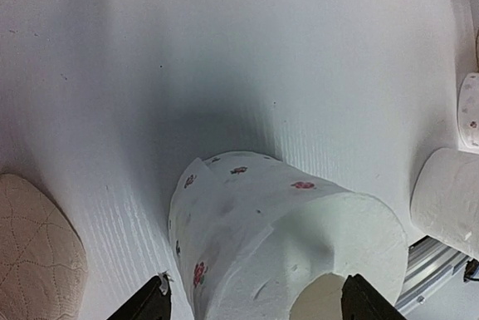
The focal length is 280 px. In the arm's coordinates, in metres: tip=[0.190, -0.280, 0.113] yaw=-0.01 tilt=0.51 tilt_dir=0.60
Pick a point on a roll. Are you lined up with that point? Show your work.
Roll: pixel (466, 199)
Going straight down, the gripper lands at: (257, 292)
Offset right in the picture ≈ 0.238 m
Offset up in the picture ≈ -0.018 m, after correcting for the viewing angle (in raw pixels, the point is above the landing spot)
Picture right, in the arm's axes = (cos(yaw), sin(yaw)) = (cos(-0.01), sin(-0.01)) = (1.000, -0.010)
Picture up, in the arm's axes = (-sin(yaw), cos(yaw)) = (0.010, 1.000)
Move = offset right × picture right + offset up × picture up = 0.238 × (1.000, -0.010) + (-0.018) × (0.010, 1.000) = (0.238, -0.020) m
Goal = tip + move = (0.190, -0.280) + (0.238, -0.020) = (0.428, -0.300) m
Length of the move = √(0.238² + (-0.020)²) = 0.239 m
Lined up (within 0.02 m)? 0.239 ≥ 0.02, so no
